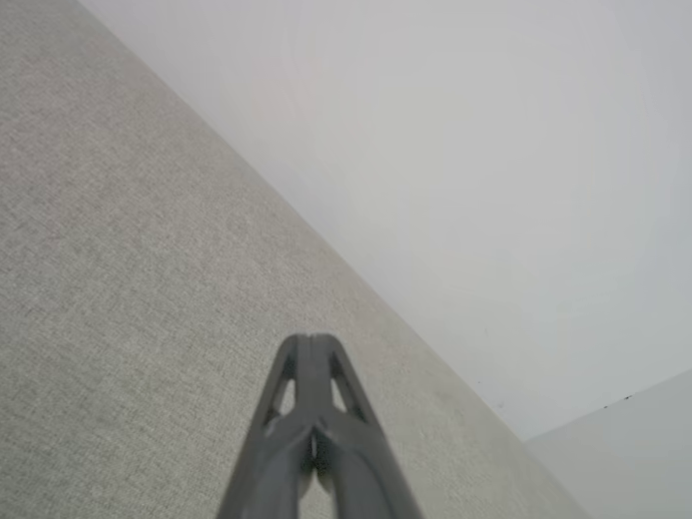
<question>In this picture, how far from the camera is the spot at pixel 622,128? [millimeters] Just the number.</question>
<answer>573</answer>
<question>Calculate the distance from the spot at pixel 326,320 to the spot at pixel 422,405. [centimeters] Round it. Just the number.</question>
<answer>11</answer>
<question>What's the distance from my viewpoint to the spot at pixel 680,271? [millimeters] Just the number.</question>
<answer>677</answer>
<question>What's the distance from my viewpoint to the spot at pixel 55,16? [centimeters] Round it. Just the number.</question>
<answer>35</answer>
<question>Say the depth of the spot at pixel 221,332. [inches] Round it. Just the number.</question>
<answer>10</answer>
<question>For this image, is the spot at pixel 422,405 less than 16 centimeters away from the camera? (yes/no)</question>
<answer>No.</answer>
